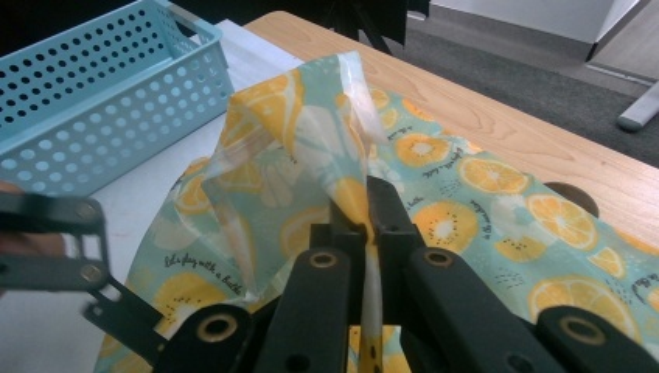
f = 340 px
In three-dimensional space, how far apart are the spot at pixel column 484, row 64 and the spot at pixel column 33, row 324 in cm? Roughly is fine. Number only.
Answer: 158
In three-dimensional space, how far apart are the spot at pixel column 554, row 274 and the spot at pixel column 111, row 128 in cm? Roughly is fine. Number only.
Answer: 38
In three-dimensional space, how far apart are the spot at pixel column 619, row 179 and the spot at pixel column 224, row 115 in cm? Roughly is fine. Number only.
Answer: 39
Distance of the spot at pixel column 554, row 274 from the lens in cm? Roughly is fine. Number only.
Answer: 22
From the camera, how far is the spot at pixel column 628, row 244 in cm? Roughly is fine. Number only.
Answer: 23
Which one is deeper in the image, the spot at pixel column 484, row 64 or the spot at pixel column 224, row 115?
Answer: spot at pixel column 484, row 64
So how far away from us is the spot at pixel column 619, row 179 in this picture in cm? Roughly is fine. Number only.
Answer: 28
